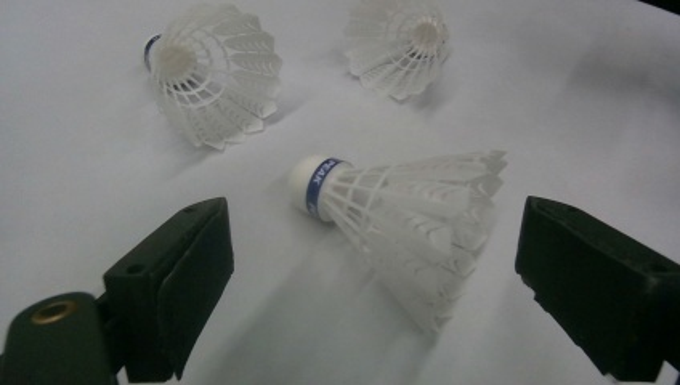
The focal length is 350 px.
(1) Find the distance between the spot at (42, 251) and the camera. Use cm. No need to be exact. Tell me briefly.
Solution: Relative to the camera, the spot at (42, 251) sits at a depth of 13 cm.
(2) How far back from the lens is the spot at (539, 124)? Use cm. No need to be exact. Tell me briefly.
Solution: The estimated depth of the spot at (539, 124) from the camera is 21 cm.
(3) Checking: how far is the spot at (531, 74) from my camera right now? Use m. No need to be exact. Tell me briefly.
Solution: The z-distance from the camera to the spot at (531, 74) is 0.25 m.
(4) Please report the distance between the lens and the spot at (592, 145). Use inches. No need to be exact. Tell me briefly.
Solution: The spot at (592, 145) lies at roughly 8 in from the camera.
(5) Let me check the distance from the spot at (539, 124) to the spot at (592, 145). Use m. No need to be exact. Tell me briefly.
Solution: From the spot at (539, 124) to the spot at (592, 145) it is 0.03 m.
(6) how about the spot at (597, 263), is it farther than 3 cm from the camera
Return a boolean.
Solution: true
